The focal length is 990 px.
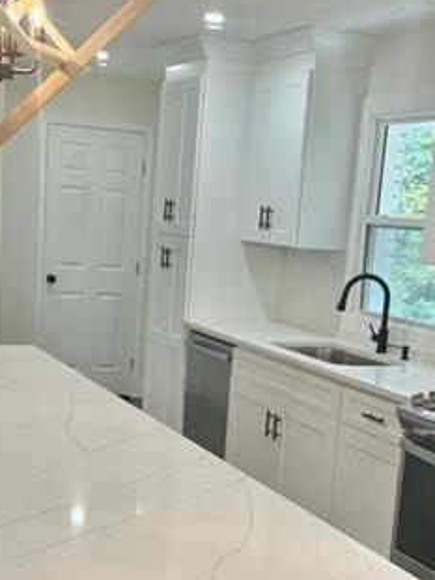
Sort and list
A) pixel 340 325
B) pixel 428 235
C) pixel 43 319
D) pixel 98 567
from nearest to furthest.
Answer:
1. pixel 98 567
2. pixel 428 235
3. pixel 340 325
4. pixel 43 319

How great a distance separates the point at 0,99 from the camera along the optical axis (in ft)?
18.2

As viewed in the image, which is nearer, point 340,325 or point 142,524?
point 142,524

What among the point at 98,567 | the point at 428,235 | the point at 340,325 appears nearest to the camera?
the point at 98,567

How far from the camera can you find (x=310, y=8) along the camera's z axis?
4.57 meters

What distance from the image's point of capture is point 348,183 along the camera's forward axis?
5206 mm

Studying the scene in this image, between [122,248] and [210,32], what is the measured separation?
7.85 ft

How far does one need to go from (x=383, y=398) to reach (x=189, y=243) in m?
2.08

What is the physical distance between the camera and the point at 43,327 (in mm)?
7264

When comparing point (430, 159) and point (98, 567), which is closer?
point (98, 567)

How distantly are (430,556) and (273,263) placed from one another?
2654mm

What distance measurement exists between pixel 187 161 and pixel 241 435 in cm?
167

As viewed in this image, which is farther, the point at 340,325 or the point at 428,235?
the point at 340,325

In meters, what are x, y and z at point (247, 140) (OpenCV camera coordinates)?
(0.16, -0.82, 5.65)

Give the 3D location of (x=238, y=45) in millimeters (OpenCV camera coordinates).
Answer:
(108, -1322, 5565)

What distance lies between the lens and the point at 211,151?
18.4 feet

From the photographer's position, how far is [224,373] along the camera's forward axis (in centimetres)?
517

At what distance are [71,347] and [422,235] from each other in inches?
145

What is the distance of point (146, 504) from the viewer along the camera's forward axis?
201 cm

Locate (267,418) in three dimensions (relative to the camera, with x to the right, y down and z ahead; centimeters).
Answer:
(24, 62, 470)

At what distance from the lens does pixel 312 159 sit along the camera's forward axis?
509cm

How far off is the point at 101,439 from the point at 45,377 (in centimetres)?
87

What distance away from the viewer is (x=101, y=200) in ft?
24.1
